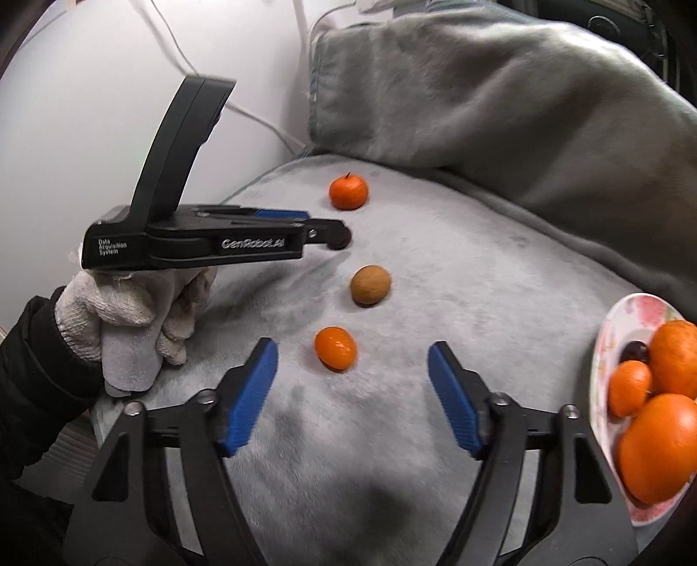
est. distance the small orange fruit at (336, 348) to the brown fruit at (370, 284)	5.2 centimeters
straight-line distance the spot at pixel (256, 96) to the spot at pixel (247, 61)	5.8 centimeters
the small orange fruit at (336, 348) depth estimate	15.4 centimeters
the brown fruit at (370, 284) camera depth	18.2 centimeters
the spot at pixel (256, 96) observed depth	29.8 centimeters
